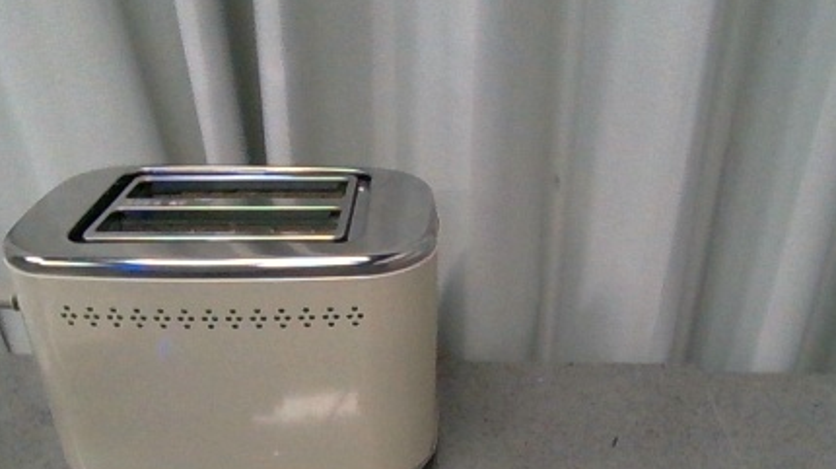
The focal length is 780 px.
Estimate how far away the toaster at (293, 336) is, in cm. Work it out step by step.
Physical size ≈ 23.5 cm
Edge pixels: (30, 336), (436, 336)
Size in the image = 436 - 30 = 406 px
Distance from the camera = focal length · physical size / size in the image = 780 · 23.5 / 406 = 45.1 cm
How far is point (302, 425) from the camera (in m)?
0.46
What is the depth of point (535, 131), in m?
0.60
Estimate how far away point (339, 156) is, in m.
0.62
